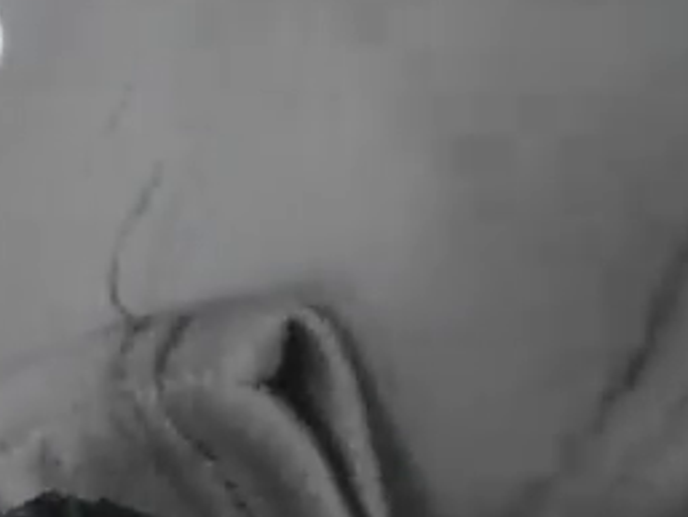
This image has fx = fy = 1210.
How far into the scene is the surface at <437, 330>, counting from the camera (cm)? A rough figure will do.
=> Looks like 13 centimetres.
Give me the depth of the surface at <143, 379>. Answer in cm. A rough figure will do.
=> About 14 centimetres.
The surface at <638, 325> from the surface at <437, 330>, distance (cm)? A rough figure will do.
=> Looks like 2 centimetres.
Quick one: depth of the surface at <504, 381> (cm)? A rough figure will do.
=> Roughly 14 centimetres from the viewpoint.
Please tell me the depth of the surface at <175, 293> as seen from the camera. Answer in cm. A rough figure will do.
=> Approximately 13 centimetres.
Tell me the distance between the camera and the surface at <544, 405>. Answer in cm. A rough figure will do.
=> That's 14 centimetres.
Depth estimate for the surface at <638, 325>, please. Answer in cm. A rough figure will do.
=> It's about 13 centimetres away.
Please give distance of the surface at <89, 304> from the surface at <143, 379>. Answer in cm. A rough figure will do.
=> Best guess: 1 centimetre.
